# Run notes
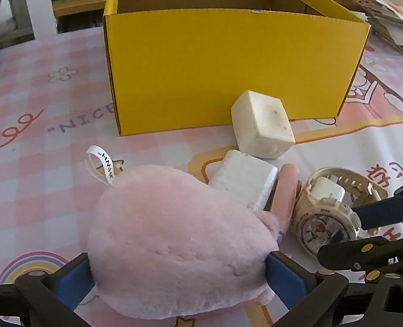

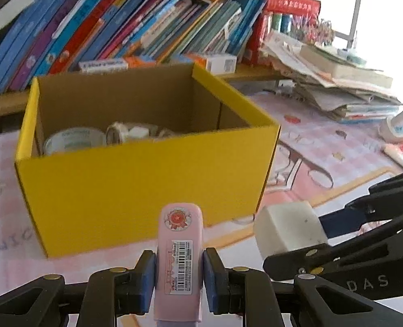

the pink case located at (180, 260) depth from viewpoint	140 mm
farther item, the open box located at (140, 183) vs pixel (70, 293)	the open box located at (140, 183)
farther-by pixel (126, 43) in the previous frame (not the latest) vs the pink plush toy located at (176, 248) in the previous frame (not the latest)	87 mm
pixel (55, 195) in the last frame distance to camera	225 mm
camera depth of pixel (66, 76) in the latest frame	370 mm
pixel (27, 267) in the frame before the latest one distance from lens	179 mm
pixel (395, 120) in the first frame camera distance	336 mm
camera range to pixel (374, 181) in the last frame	446 mm
